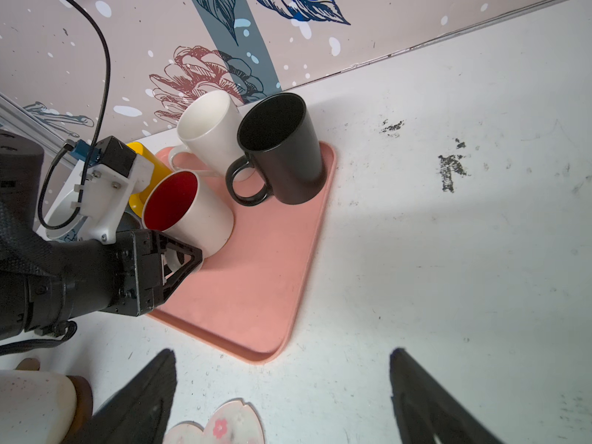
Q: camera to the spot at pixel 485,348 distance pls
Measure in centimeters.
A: Roughly 20.4 cm from the viewpoint.
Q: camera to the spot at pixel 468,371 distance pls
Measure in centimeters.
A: Roughly 20.1 cm from the viewpoint.
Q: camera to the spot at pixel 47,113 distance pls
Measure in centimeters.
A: Roughly 57.5 cm from the viewpoint.
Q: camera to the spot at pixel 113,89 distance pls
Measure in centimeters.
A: Roughly 51.6 cm from the viewpoint.
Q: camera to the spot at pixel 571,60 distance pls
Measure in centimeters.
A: Roughly 29.0 cm from the viewpoint.
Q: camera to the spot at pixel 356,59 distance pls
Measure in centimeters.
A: Roughly 43.9 cm from the viewpoint.
